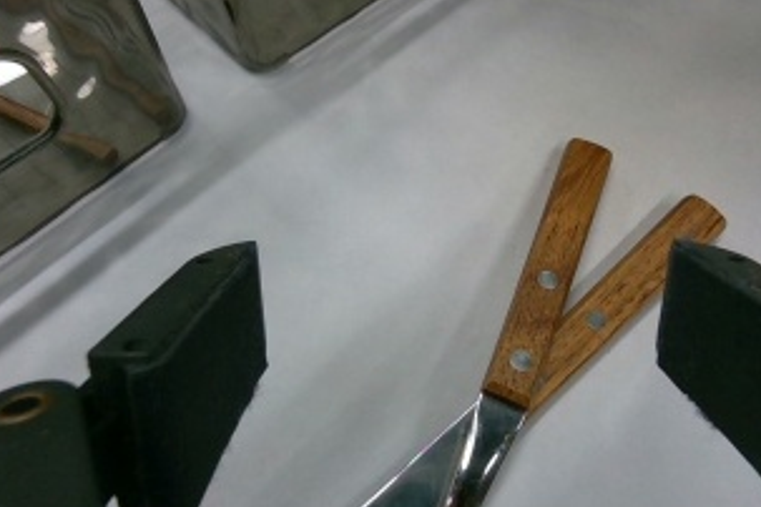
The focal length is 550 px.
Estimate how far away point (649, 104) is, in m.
0.212
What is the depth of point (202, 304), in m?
0.075
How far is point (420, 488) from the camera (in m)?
0.141
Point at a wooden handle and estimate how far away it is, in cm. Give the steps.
Pixel: (546, 277)
Edge pixels: (527, 265), (572, 280)
Size in the image = √((572 − 527)² + (280 − 265)²) = 47 px
Actual size ≈ 1.4 cm
Depth = focal length × actual size ÷ size in the image = 550 × 1.4 ÷ 47 = 16.4 cm
